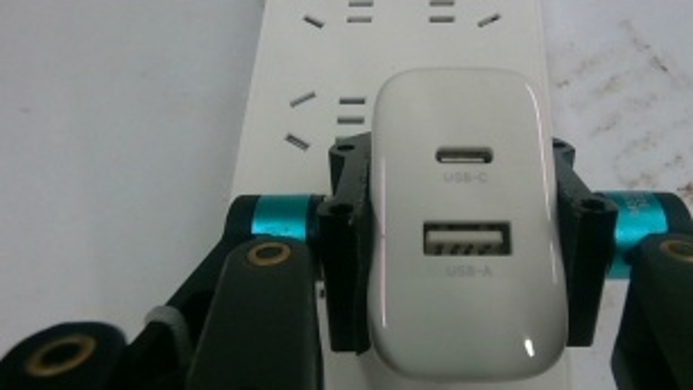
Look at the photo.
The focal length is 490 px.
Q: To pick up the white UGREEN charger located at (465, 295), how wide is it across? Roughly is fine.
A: About 3 centimeters.
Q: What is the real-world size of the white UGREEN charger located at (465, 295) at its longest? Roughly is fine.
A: About 6 centimeters.
